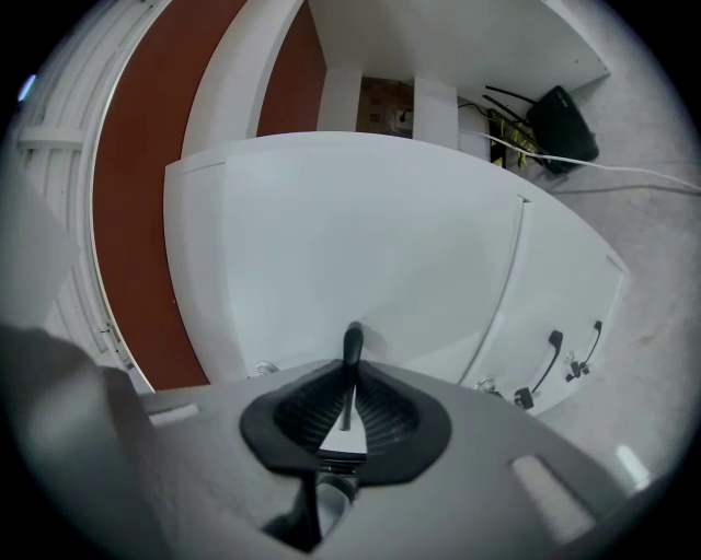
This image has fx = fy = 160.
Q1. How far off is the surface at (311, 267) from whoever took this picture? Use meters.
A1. 0.114m

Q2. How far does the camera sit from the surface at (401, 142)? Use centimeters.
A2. 8.2cm

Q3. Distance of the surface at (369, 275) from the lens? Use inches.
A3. 4.4in

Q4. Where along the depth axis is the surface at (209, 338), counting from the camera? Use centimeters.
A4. 12.5cm

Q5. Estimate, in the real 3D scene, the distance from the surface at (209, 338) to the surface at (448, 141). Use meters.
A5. 0.714m

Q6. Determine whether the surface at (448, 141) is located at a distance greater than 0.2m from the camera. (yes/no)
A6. Yes

